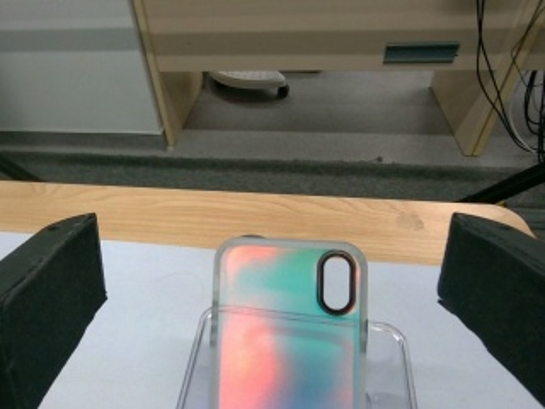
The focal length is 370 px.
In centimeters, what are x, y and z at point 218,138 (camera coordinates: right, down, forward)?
(-23.6, -28.6, 159.5)

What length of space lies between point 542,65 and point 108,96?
57.72 inches

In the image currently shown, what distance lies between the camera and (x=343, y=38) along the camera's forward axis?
1198 mm

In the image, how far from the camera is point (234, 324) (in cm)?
18.3

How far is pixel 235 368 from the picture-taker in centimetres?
17.8

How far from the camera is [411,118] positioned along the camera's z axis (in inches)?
66.29

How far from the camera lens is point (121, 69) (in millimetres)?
1297

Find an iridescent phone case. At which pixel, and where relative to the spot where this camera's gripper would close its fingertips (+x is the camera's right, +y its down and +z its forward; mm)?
(290,333), offset (10, 57, 70)

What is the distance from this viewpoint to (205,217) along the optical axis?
1.211 ft

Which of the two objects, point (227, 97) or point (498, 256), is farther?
point (227, 97)

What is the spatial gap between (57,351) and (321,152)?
147.5 centimetres

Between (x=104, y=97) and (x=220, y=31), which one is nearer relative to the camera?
(x=220, y=31)

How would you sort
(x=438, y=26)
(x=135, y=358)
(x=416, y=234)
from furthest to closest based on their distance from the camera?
(x=438, y=26)
(x=416, y=234)
(x=135, y=358)

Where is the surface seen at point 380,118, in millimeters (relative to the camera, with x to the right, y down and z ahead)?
(473, -382, 1689)

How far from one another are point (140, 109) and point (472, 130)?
1.265 m

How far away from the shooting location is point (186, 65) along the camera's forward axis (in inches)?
51.26

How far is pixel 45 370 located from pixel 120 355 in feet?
0.661

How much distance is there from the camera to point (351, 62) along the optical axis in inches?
49.35
